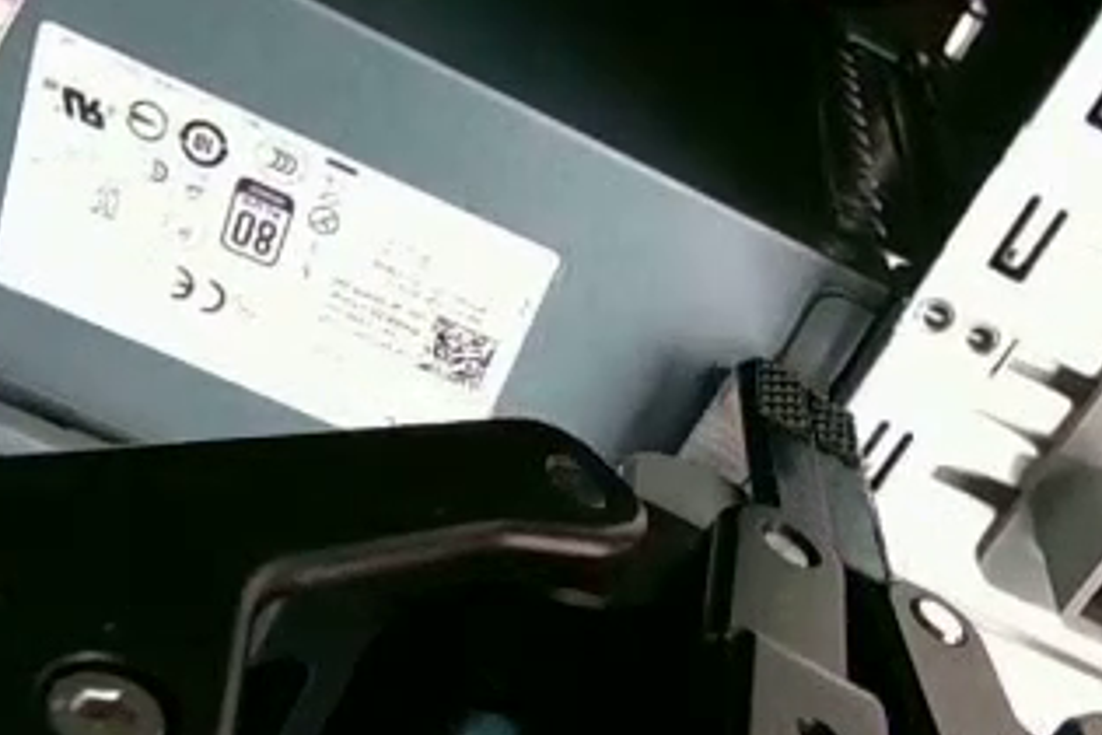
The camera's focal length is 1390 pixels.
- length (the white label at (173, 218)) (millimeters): 77
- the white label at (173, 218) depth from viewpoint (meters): 0.203
